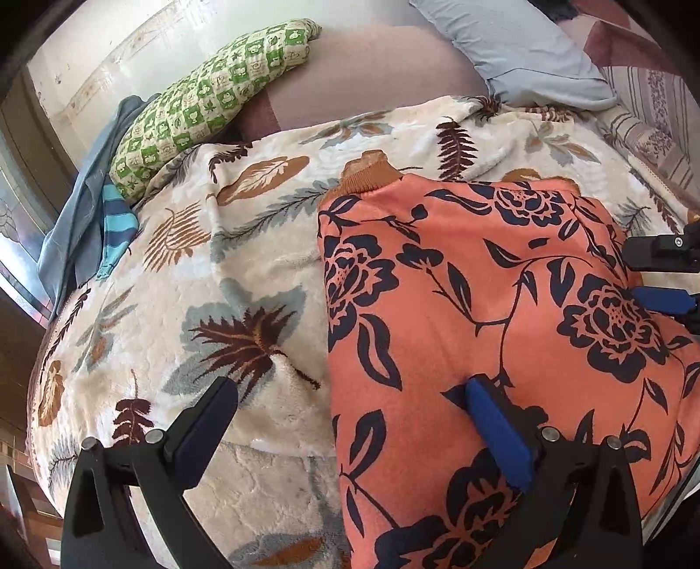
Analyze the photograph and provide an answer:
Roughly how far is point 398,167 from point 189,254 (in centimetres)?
27.0

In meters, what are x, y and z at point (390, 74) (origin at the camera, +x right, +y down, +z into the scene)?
(0.081, -0.446, 0.383)

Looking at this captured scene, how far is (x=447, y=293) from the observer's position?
12.1cm

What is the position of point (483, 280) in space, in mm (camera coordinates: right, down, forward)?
(71, -11, 129)

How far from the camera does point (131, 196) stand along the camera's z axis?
0.399 m

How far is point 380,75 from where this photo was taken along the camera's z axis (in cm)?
38.7

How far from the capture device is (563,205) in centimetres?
14.3

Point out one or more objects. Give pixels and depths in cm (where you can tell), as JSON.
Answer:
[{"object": "grey-blue pillow", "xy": [525, 47]}, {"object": "green patterned pillow", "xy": [205, 104], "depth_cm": 34.9}, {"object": "leaf-patterned fleece blanket", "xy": [218, 306], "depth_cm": 21.8}]

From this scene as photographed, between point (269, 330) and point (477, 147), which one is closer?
point (269, 330)

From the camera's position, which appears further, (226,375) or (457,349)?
(226,375)

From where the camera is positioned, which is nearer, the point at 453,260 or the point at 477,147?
the point at 453,260

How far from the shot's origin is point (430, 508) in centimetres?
6.9

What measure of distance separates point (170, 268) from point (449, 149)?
0.383m

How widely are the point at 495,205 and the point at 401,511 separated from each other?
191 mm

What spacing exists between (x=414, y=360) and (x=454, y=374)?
0.018m

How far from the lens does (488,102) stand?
0.338 m

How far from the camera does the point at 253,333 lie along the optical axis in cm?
17.5

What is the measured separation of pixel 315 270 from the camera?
0.706 feet
